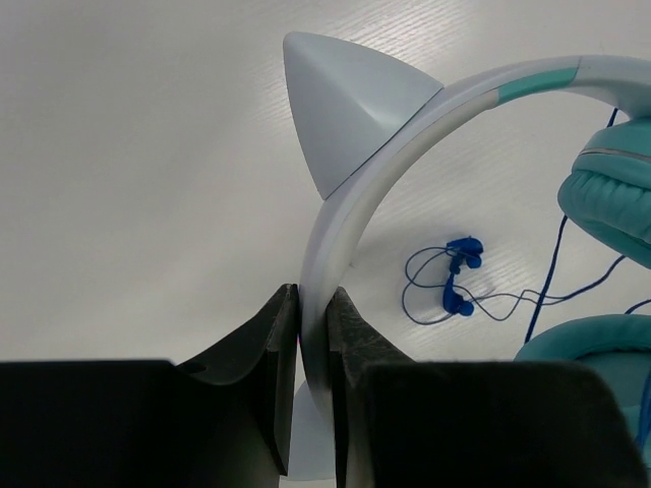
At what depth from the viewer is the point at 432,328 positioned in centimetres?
30.8

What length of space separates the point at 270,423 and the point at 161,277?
0.239 meters

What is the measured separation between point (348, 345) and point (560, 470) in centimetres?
6.2

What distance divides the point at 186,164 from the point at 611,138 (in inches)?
9.81

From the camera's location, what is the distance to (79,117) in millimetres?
276

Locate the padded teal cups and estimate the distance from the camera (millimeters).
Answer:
(610, 208), 129 millimeters

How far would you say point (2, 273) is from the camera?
0.926ft

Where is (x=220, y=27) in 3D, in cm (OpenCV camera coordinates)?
(-7.6, -15.5, 27.6)

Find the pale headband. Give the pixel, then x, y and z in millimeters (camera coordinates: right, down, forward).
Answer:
(348, 208), at (6, -12, 119)

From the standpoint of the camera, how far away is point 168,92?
27.8 cm

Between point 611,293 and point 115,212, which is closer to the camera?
point 115,212

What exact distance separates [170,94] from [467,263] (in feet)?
0.820

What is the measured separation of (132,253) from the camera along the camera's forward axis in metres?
0.287

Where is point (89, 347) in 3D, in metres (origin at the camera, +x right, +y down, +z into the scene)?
(-0.177, 0.072, 0.292)

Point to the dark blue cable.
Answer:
(453, 301)

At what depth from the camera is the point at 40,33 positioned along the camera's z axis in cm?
26.9

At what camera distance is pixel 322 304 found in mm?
126

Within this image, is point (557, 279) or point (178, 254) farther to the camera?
point (557, 279)

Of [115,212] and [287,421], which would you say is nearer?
[287,421]

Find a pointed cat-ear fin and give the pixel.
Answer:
(341, 107)

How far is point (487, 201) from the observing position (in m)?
0.301
